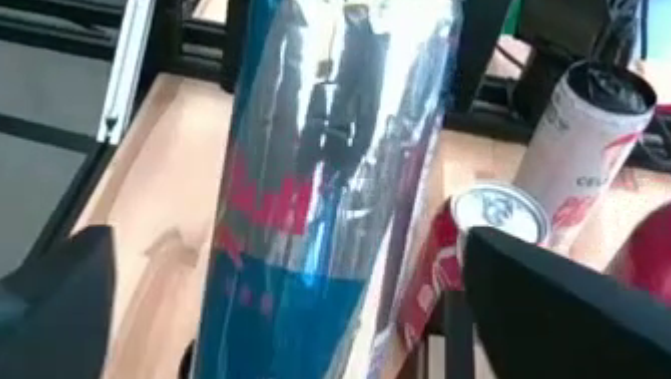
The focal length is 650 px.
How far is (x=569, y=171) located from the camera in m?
0.446

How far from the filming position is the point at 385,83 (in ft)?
0.473

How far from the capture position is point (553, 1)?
510 mm

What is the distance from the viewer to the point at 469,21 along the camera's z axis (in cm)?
15.6

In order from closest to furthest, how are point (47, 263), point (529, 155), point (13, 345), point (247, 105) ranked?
point (13, 345)
point (47, 263)
point (247, 105)
point (529, 155)

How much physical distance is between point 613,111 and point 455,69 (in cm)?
29.3

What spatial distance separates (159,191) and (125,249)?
6.3cm

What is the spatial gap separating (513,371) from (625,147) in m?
0.368

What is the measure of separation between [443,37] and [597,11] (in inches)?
15.58

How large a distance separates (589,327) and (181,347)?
37.4 centimetres

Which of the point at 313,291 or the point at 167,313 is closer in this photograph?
the point at 313,291

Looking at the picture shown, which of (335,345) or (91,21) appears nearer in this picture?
(335,345)

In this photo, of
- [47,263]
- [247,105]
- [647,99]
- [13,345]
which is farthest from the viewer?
[647,99]

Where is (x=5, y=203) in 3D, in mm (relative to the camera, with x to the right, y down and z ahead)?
(-769, 35, 1420)

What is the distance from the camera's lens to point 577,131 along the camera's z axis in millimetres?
428

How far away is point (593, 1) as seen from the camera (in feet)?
1.612

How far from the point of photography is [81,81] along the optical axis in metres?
1.768

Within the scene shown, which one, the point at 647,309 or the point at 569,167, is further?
the point at 569,167

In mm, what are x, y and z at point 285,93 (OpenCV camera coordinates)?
(-12, -22, 146)

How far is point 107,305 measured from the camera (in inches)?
3.72

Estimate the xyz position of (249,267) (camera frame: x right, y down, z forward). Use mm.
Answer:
(-21, 19, 157)

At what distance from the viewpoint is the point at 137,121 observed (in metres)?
0.558
